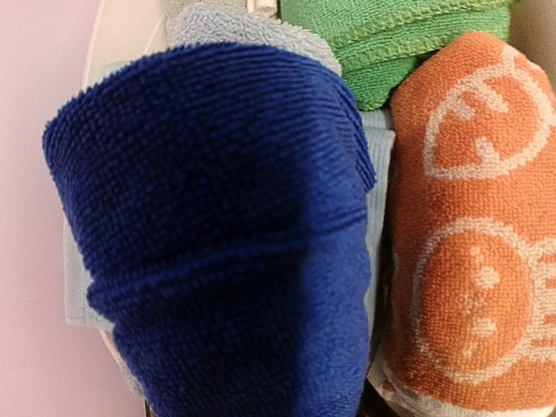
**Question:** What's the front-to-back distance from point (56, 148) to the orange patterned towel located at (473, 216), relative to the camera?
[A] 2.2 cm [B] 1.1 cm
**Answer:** A

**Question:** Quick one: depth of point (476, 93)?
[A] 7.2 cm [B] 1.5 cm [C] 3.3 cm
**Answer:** A

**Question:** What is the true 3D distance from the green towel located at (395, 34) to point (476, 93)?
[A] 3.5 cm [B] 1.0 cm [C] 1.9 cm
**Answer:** A

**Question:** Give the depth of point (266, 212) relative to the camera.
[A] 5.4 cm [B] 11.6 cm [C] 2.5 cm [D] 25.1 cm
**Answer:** A

